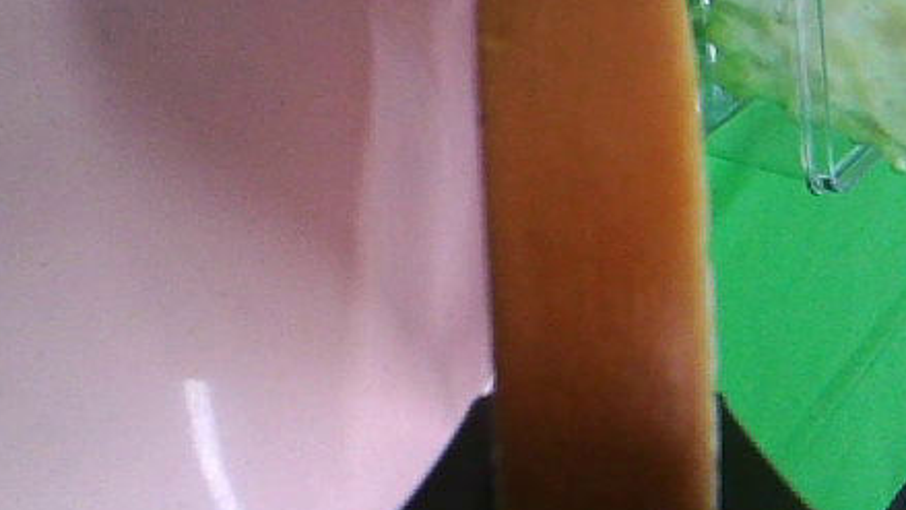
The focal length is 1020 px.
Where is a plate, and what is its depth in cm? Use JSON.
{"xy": [211, 314], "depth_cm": 17.9}
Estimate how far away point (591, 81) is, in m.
0.078
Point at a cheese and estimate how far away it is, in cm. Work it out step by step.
Position in the image: (605, 469)
Edge pixels: (495, 312), (711, 302)
Apparent size = √((711 - 495)² + (312 - 302)²) = 216 px
Real size ≈ 1.7 cm
Depth = focal length × real size / apparent size = 1020 × 1.7 / 216 = 8.0 cm
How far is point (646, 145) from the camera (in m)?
0.078
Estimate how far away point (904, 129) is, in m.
0.258
